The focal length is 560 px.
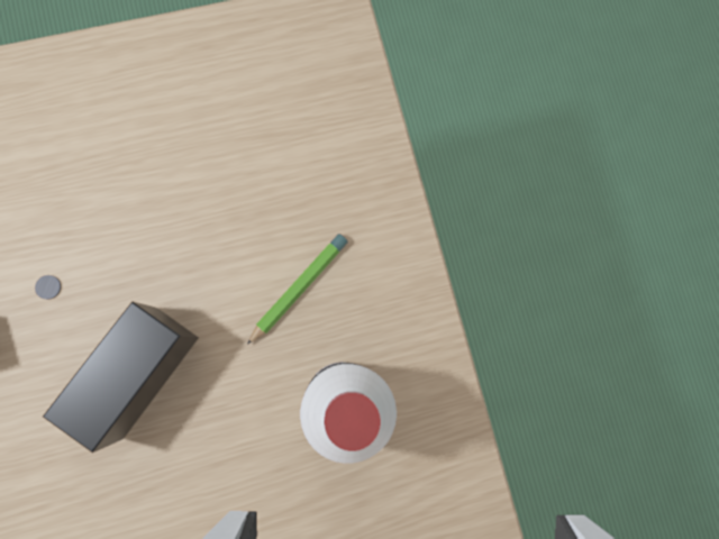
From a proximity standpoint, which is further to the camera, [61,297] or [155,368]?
[61,297]

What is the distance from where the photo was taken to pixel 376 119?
1.496 ft

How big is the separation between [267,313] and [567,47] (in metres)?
1.264

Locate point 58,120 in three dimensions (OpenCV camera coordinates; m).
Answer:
(-0.235, -0.117, 0.438)

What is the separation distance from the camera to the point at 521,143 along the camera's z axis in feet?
4.383

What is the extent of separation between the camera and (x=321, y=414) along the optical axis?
1.022 ft

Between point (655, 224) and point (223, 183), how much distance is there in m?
1.204

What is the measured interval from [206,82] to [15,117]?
0.149m

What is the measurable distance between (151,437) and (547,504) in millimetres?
1061

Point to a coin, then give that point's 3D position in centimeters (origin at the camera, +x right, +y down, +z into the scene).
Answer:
[47,286], at (-23.3, 1.3, 41.8)

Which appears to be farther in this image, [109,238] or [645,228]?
[645,228]

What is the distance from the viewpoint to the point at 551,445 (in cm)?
123.9

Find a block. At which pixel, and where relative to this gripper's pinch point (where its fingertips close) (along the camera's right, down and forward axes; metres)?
[120,377], offset (-0.164, 0.010, 0.229)

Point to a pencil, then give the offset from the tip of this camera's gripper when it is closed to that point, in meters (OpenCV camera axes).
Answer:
[299,286], offset (-0.056, -0.046, 0.293)

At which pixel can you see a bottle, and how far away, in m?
[347, 412], 0.294 m

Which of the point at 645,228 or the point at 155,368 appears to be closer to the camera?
the point at 155,368

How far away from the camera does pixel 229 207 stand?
0.438 m

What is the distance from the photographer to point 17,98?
439mm

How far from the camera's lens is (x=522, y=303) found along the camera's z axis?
128.1 centimetres

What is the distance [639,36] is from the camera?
139.7 centimetres

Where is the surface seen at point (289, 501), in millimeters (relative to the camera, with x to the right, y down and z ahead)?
(-51, 170, 410)
